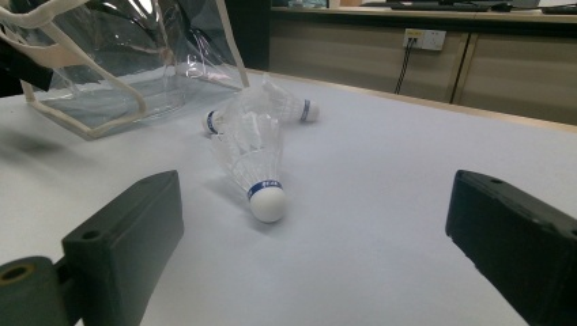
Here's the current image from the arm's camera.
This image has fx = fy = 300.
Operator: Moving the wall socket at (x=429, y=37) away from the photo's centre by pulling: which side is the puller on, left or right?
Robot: right
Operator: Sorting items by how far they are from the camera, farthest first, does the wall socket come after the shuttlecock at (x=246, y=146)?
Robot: no
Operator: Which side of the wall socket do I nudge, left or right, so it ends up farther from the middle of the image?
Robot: left
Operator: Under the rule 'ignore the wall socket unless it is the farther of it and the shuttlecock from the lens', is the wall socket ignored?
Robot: no
